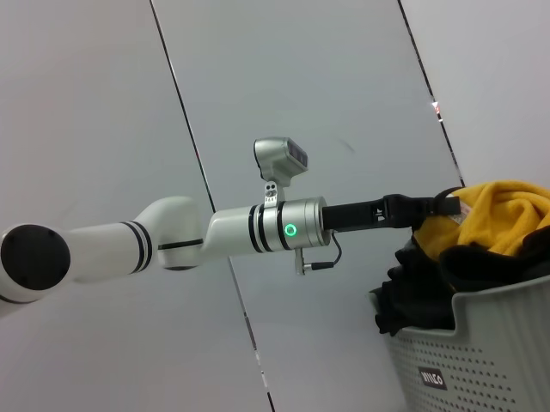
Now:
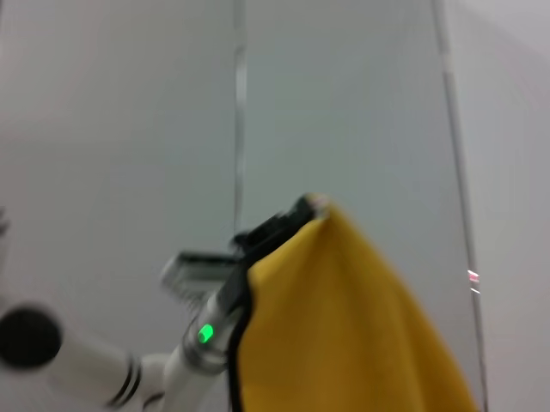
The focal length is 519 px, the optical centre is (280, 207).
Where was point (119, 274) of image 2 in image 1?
[83, 203]
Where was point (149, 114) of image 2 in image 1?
[46, 32]
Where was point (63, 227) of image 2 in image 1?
[7, 177]
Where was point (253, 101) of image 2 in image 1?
out of view
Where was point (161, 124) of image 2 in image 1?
[62, 40]
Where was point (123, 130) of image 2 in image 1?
[25, 58]
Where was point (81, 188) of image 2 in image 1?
[8, 133]
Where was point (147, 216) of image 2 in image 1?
[87, 139]
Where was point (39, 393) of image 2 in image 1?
[53, 335]
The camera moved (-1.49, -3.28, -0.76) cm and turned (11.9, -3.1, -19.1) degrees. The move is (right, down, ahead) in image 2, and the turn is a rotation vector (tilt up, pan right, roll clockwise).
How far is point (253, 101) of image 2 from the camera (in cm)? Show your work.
In image 1: out of view, so can't triangulate
Depth by eye ≈ 86.6 cm
